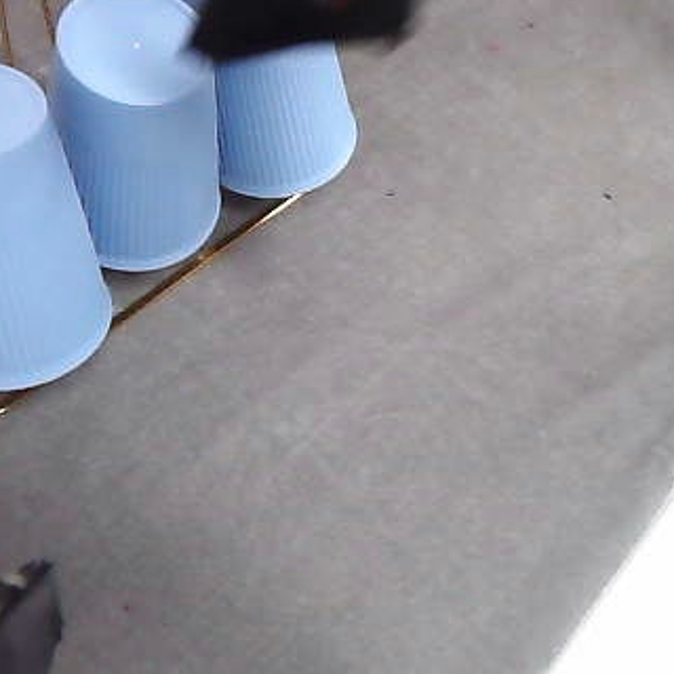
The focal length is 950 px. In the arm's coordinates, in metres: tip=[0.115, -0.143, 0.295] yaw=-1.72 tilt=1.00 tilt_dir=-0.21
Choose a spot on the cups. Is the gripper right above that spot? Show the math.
Cups: at (140, 114)
Spot straight below the gripper: below the picture
Gap right in the picture ~ -0.086 m
Gap up in the picture ~ 0.240 m
Picture right, in the arm's axes = (cos(yaw), sin(yaw)) = (cos(-1.72), sin(-1.72)) = (-0.149, -0.989)
Picture up, in the arm's axes = (-sin(yaw), cos(yaw)) = (0.989, -0.149)
Move = gap right * picture right + gap up * picture up = -0.086 * (-0.149, -0.989) + 0.240 * (0.989, -0.149) = (0.250, 0.049) m
Target = tip + move = (0.115, -0.143) + (0.250, 0.049) = (0.365, -0.094) m
Length of the move = sqrt(0.250**2 + 0.049**2) = 0.255 m
Lined up (within 0.02 m)? 0.255 >= 0.02, so no
